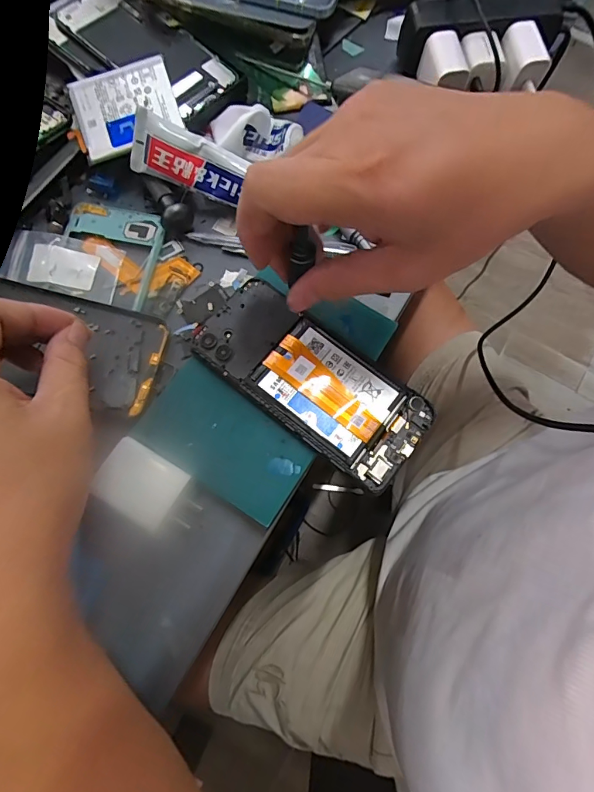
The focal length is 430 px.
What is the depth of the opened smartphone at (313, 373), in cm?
28.6
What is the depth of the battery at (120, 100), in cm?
32.7
